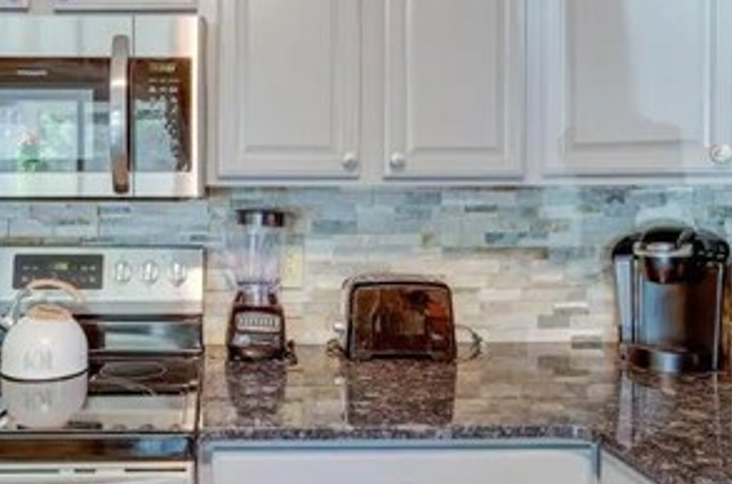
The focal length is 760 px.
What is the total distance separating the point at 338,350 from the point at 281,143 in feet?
2.00

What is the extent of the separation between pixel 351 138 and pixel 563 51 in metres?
0.54

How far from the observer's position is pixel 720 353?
2.05 metres

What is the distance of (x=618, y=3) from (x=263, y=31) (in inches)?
31.6

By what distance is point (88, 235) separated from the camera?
1.97m

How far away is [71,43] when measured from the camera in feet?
5.31

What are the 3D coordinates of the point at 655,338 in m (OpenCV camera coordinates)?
(0.70, 0.23, 2.05)

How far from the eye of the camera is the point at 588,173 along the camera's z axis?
186 centimetres

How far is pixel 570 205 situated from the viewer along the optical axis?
2.25 m

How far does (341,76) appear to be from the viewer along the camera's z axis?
1.79m

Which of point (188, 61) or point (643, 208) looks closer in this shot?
point (188, 61)

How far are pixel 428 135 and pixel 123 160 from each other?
0.72 meters

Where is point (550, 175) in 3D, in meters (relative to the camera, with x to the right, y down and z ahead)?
(0.42, -0.16, 1.89)

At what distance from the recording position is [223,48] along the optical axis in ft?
5.70

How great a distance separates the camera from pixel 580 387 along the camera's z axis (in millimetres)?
1837

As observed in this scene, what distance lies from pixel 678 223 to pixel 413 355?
0.83 metres

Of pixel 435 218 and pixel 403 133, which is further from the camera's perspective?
pixel 435 218

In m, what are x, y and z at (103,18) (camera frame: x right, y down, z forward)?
(-0.60, -0.51, 1.63)

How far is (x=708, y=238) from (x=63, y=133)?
1.59 m

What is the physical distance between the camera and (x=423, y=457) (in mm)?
1522
